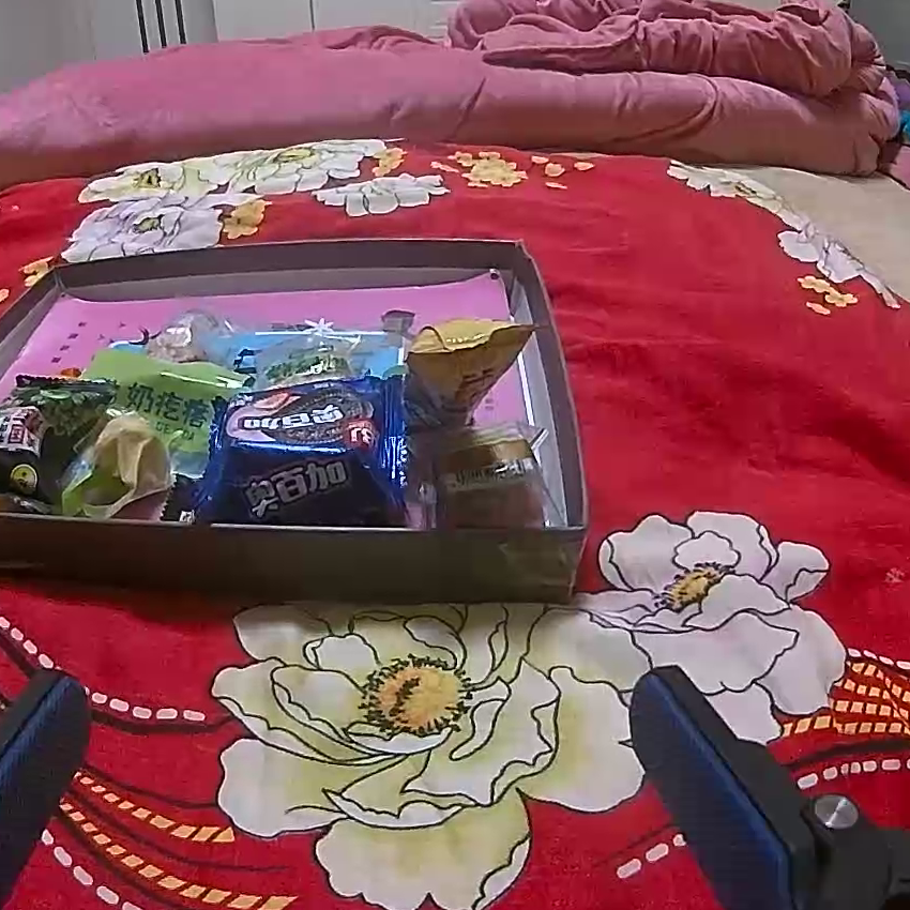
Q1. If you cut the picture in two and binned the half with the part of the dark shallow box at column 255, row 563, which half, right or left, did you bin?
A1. left

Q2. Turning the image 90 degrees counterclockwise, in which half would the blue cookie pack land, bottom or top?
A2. bottom

